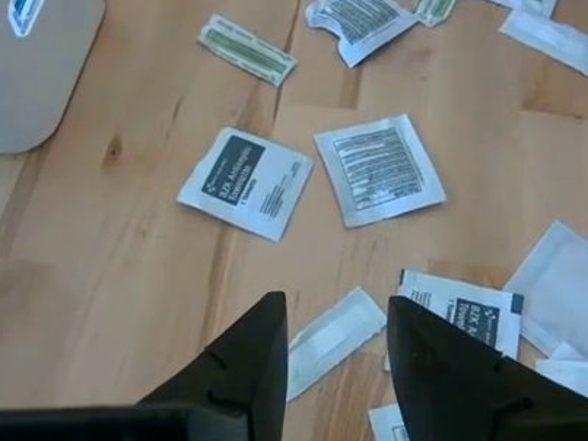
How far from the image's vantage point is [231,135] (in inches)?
10.00

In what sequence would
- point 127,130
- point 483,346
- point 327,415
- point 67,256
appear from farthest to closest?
1. point 127,130
2. point 67,256
3. point 327,415
4. point 483,346

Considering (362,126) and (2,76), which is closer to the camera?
(2,76)

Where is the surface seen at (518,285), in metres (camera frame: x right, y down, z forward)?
(0.105, 0.030, 0.218)

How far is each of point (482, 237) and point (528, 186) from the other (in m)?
0.039

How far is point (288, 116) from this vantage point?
0.260 m

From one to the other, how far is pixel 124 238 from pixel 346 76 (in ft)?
0.489

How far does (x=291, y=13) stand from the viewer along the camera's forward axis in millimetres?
288

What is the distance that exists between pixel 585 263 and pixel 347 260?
11.3 cm

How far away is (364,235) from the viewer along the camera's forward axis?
9.11 inches

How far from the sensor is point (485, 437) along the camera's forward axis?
62mm

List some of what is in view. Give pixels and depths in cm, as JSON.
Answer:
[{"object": "pale narrow packet", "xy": [330, 339], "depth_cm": 21.3}]

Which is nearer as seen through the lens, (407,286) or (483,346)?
(483,346)

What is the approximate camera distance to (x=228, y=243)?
0.766 ft

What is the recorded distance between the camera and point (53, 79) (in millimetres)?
252

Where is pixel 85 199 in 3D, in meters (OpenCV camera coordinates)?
(-0.109, -0.011, 0.247)

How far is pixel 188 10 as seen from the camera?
29.2cm

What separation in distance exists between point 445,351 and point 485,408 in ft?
0.050
